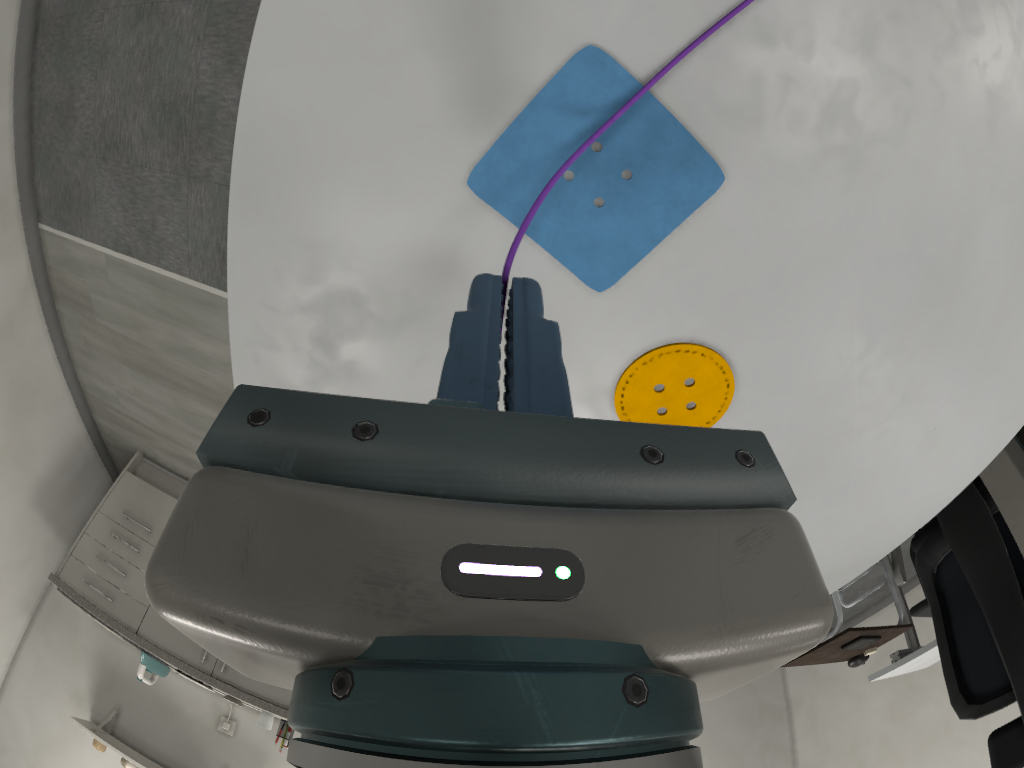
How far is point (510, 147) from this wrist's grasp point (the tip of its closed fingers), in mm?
74

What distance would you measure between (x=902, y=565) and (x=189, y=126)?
2921mm

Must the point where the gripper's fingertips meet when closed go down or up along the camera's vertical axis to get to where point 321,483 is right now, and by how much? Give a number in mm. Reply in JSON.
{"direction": "down", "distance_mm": 47}

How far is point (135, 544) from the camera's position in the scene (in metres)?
1.428

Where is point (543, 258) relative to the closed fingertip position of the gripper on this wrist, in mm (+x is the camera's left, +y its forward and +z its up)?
(-18, 47, 30)

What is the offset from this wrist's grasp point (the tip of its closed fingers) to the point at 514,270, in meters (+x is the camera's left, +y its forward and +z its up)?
(-0.004, 0.053, 0.025)

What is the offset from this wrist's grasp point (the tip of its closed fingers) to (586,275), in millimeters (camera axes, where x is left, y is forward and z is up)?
(-40, 49, 22)

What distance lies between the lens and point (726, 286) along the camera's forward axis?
0.204 meters

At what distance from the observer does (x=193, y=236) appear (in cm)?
99.7

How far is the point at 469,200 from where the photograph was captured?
19.3 centimetres

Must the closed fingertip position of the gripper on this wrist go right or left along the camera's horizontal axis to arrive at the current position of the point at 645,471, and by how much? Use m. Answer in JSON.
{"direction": "right", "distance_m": 0.026}

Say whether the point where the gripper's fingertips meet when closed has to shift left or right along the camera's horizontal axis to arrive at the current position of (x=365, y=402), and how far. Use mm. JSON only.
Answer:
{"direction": "left", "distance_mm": 24}

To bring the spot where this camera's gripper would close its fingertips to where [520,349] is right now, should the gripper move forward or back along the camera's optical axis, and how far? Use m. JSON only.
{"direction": "back", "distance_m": 0.042}

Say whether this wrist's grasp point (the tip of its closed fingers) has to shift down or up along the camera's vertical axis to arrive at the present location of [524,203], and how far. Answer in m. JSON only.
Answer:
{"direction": "up", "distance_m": 0.052}

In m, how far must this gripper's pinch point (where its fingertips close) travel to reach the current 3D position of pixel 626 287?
0.082

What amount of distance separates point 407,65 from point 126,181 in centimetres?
144.7

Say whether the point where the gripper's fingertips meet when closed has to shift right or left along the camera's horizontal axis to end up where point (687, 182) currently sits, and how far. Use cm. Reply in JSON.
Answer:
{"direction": "right", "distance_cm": 8.3}

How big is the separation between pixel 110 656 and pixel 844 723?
467.7 centimetres

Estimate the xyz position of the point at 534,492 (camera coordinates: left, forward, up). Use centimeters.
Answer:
(-0.3, 6.6, -1.7)

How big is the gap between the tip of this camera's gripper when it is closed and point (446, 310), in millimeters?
78
